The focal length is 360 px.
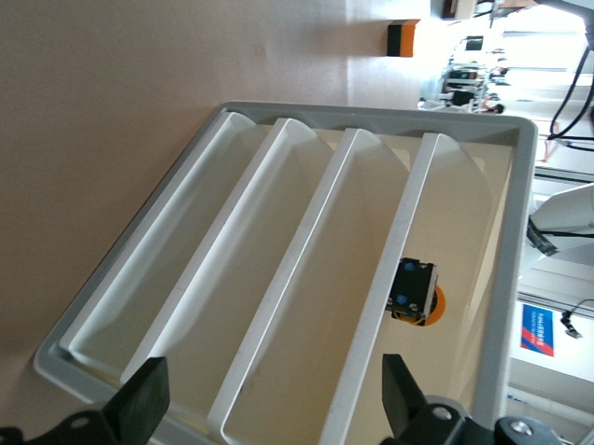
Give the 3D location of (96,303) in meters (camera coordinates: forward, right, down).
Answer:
(0.273, -0.152, 0.062)

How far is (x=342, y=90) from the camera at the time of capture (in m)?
0.677

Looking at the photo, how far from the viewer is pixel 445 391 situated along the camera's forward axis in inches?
10.29

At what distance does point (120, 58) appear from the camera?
0.272m

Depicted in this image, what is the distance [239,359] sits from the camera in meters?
0.220

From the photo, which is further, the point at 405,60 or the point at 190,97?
the point at 405,60

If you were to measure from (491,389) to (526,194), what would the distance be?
0.407ft

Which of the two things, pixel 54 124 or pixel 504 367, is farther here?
pixel 54 124

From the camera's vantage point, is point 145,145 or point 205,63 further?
point 205,63

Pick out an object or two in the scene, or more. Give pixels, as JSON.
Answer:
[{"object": "shut drawer fronts", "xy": [307, 278]}]

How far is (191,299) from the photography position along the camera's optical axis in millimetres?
265

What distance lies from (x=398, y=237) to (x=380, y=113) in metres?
0.120

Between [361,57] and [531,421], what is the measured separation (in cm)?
74.8

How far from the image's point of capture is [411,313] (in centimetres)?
22.8

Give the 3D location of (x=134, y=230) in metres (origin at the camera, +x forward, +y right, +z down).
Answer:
(0.305, -0.138, 0.007)

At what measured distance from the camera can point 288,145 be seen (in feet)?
1.132

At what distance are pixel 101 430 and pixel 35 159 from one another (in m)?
0.202

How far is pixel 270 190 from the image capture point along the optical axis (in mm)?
333
